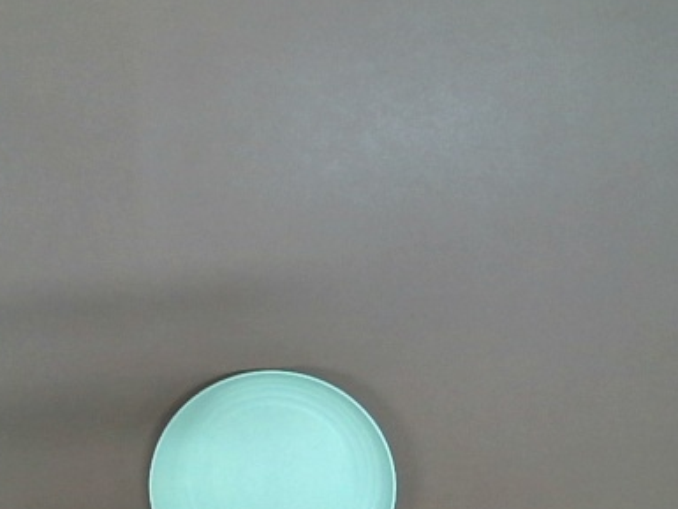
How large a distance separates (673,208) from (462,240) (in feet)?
0.609

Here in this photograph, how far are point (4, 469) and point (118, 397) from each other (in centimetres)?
13.3

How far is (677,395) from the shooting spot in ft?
2.091

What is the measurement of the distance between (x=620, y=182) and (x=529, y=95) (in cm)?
11.0

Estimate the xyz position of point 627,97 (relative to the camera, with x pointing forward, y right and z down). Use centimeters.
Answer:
(60.8, 24.3, -13.1)

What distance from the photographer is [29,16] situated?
1.870ft

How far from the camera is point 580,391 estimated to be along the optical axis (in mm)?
632

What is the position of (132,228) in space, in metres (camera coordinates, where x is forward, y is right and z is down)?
(0.592, -0.182, -0.023)

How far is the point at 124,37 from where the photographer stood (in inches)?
22.70

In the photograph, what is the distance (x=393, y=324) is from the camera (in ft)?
2.018

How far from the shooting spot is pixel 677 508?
25.55 inches

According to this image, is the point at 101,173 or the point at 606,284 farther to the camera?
the point at 606,284

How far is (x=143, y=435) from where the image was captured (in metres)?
0.611

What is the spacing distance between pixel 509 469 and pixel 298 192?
1.059 ft

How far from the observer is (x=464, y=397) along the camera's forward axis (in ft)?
2.053

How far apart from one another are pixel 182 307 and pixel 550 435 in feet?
1.177

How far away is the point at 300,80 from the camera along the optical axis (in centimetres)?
59.0

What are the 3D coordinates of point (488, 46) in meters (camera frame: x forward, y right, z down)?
(0.597, 0.124, -0.173)

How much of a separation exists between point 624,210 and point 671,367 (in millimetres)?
152
